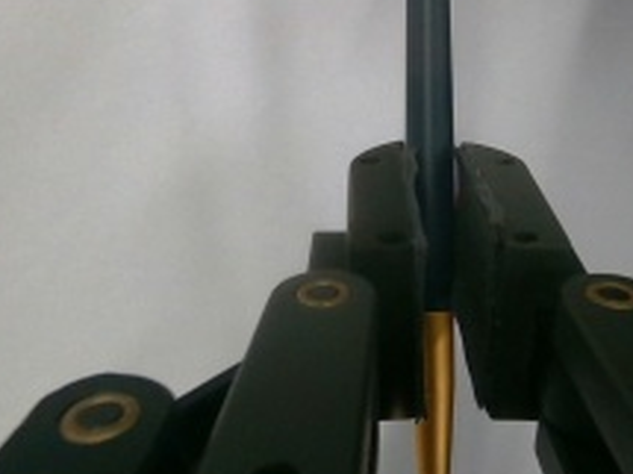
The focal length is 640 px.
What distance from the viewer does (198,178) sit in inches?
6.41

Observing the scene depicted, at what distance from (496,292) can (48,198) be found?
4.61 inches

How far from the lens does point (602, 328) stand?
70 mm

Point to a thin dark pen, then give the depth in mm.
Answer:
(428,95), 121 mm

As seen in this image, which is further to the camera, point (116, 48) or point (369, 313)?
point (116, 48)

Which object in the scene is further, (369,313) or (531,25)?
(531,25)

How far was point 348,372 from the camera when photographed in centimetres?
6.7

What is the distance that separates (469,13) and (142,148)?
9.5 cm

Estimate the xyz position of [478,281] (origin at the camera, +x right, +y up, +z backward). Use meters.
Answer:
(0.024, -0.007, -0.093)

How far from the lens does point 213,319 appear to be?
0.154 metres

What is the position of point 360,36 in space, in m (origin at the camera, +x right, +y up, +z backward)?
(0.012, 0.054, -0.173)

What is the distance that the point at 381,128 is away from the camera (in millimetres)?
167

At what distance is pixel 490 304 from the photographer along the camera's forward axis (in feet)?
0.284

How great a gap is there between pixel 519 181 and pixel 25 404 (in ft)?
0.385

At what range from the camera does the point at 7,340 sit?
15.2 cm

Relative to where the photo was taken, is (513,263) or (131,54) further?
(131,54)

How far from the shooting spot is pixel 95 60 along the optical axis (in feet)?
0.559

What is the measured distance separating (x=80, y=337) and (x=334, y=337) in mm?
98
